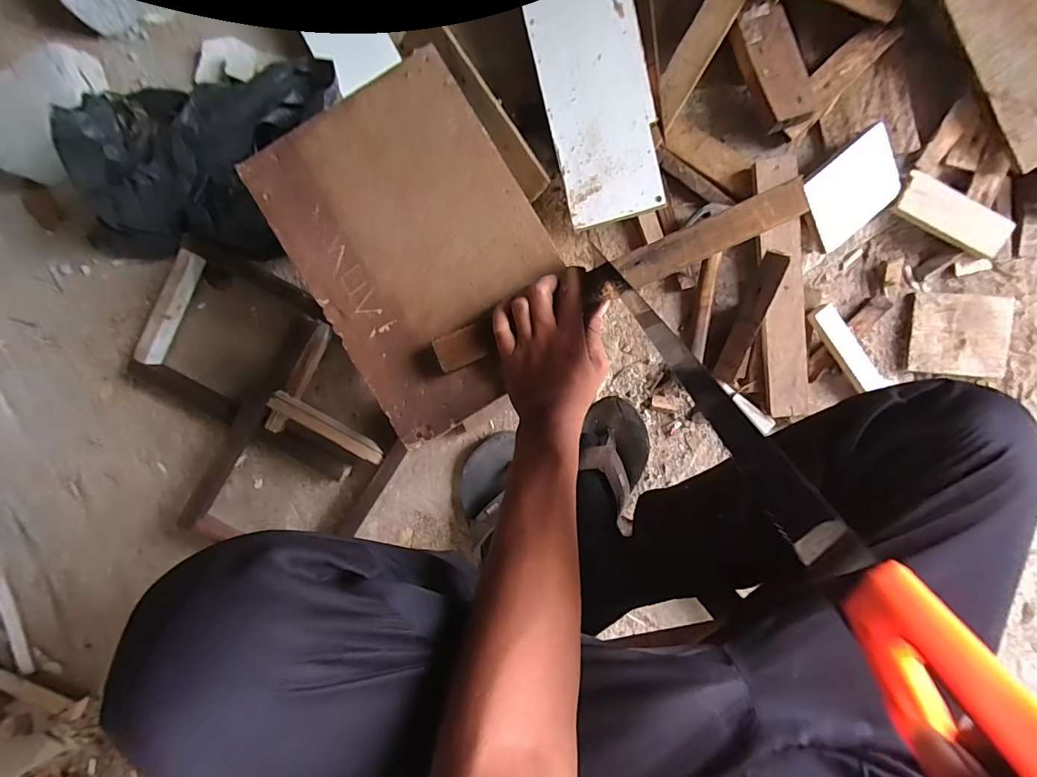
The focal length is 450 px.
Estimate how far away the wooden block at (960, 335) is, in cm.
65.4
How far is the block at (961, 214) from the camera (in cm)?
61.8
